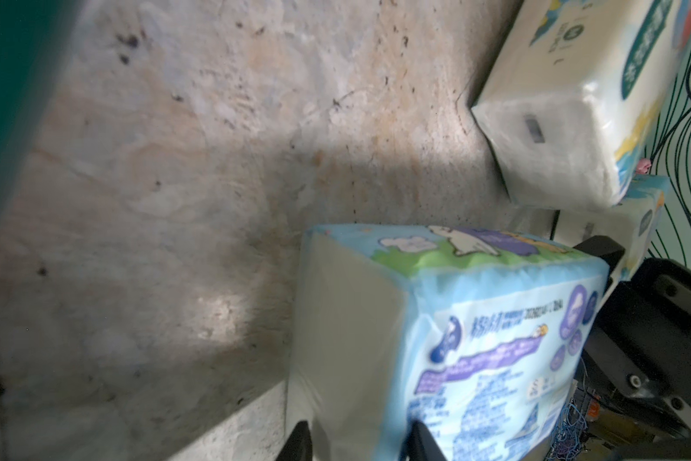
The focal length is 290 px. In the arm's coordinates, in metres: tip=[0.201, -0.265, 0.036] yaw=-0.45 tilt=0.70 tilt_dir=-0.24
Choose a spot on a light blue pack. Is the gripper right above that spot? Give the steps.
Light blue pack: at (444, 320)
Spot straight below the gripper: (356, 430)
Offset right in the image: about 0.015 m
Offset up in the image: about 0.040 m
Image right, in the arm's axes = (cos(yaw), sin(yaw)) = (cos(-0.45), sin(-0.45)) = (0.900, -0.435)
Image up, in the arm's axes = (-sin(yaw), cos(yaw)) = (0.435, 0.900)
Move = offset right * image right + offset up * image up = 0.015 * (0.900, -0.435) + 0.040 * (0.435, 0.900) = (0.031, 0.029) m
Goal = tip + move = (0.201, -0.265) + (0.031, 0.029) = (0.232, -0.236) m
Length of the move = sqrt(0.031^2 + 0.029^2) = 0.042 m
Lined up (within 0.02 m)? 0.042 >= 0.02, so no
